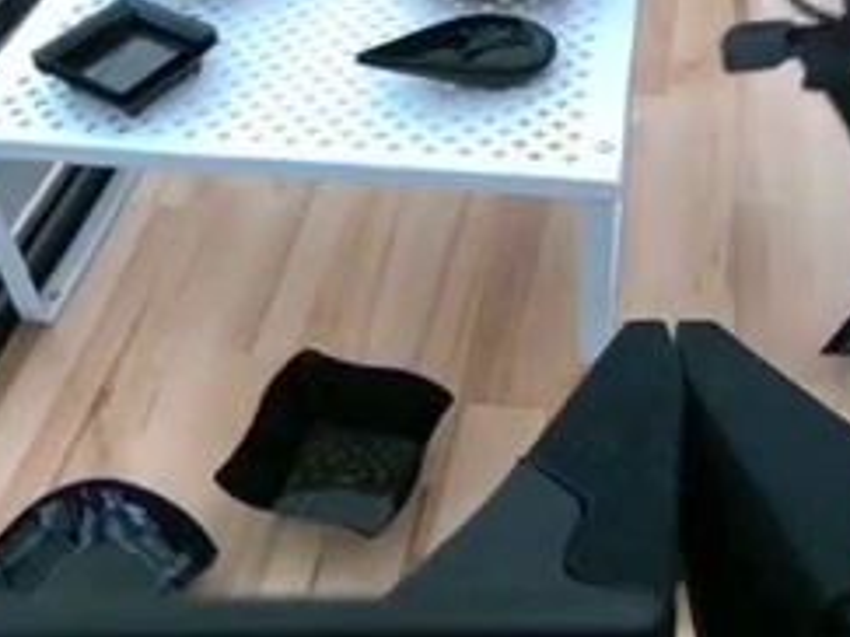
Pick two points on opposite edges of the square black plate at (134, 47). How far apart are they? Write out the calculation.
Real span ≈ 6.4 cm
Edges: (77, 87), (187, 14)
Span in the image = √((187 − 77)² + (87 − 14)²) = 132 px
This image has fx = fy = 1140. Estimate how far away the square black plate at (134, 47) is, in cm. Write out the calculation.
Depth = focal length × real span ÷ span in the image = 1140 × 6.4 ÷ 132 = 55.3 cm
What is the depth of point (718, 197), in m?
0.691
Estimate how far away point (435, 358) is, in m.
0.593
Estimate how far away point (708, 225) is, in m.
0.672
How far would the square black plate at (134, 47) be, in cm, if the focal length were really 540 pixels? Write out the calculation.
Depth = focal length × real span ÷ span in the image = 540 × 6.4 ÷ 132 = 26.2 cm
